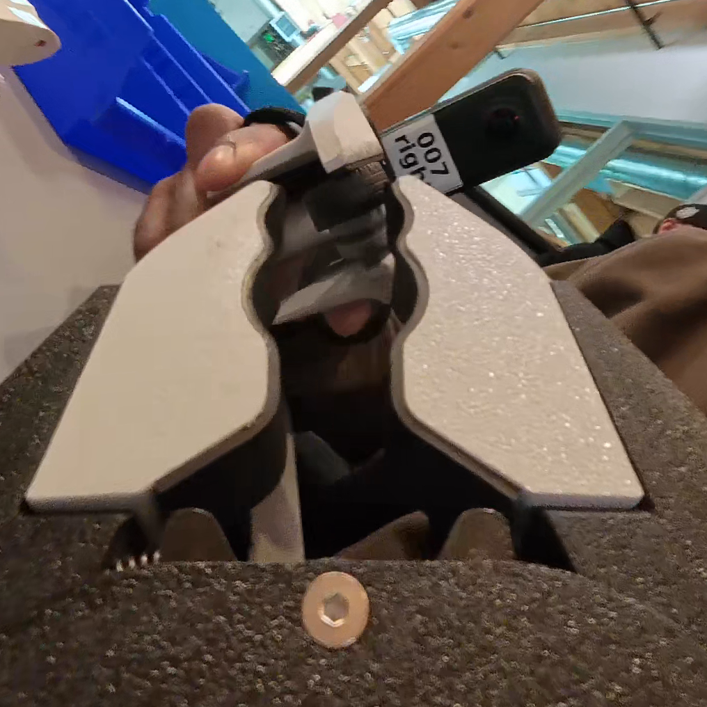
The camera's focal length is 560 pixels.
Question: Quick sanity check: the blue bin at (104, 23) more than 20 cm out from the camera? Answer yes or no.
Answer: Yes.

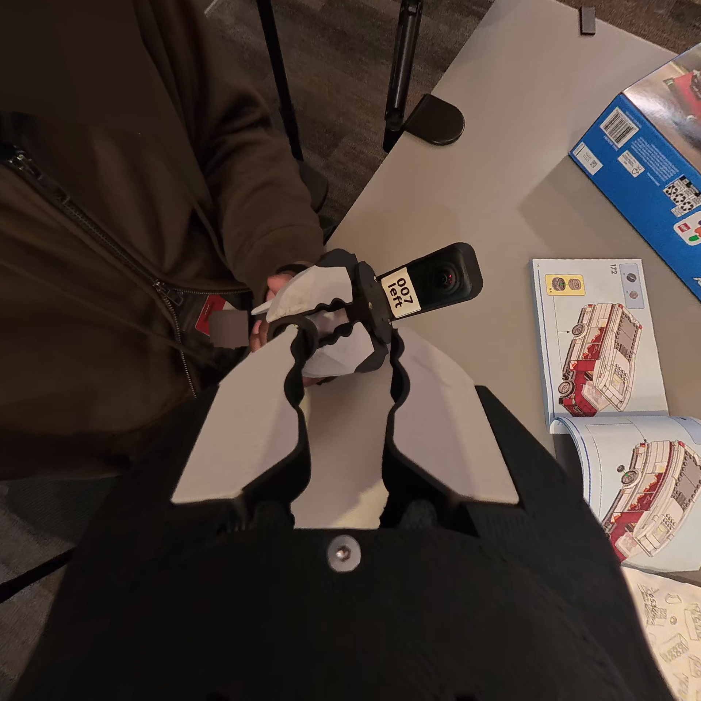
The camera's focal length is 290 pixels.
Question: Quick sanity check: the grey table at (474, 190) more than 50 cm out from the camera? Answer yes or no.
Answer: No.

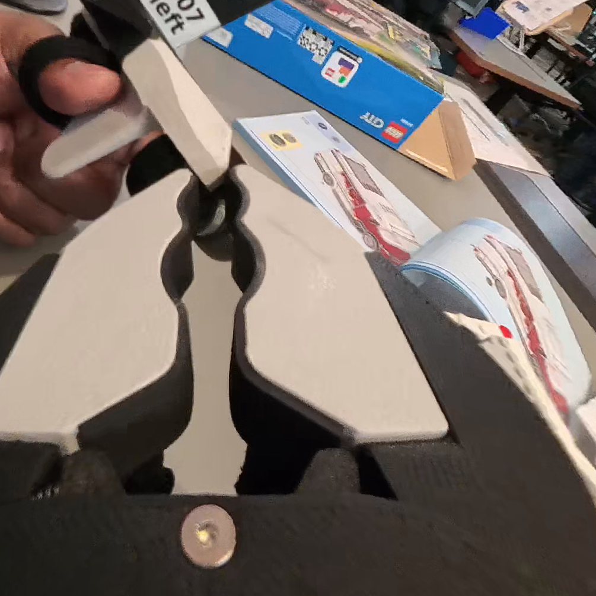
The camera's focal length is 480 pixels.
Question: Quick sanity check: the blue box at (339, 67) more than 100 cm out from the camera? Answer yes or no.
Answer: No.

